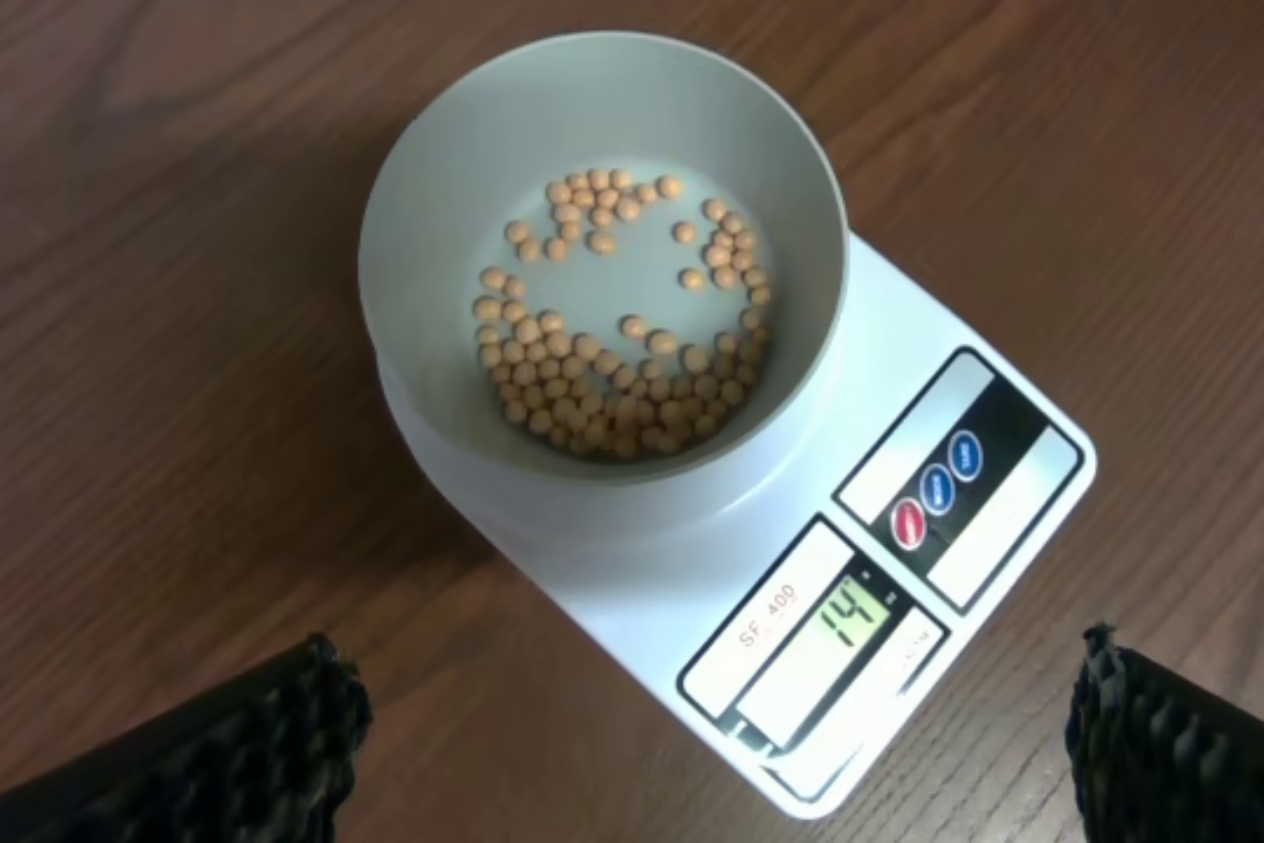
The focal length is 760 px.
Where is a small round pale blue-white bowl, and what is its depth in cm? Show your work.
Pixel: (434, 162)
Edges: (361, 284), (841, 284)
Size in pixels = 841 - 361 = 480 px
Real size ≈ 11.6 cm
Distance = focal length * real size / size in pixels = 760 * 11.6 / 480 = 18.4 cm
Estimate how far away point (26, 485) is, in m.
0.254
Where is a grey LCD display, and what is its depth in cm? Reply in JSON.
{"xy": [843, 614], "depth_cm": 23.1}
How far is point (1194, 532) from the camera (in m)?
0.257
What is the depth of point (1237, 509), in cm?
25.9
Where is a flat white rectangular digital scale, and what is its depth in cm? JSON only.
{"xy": [644, 584], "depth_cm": 22.8}
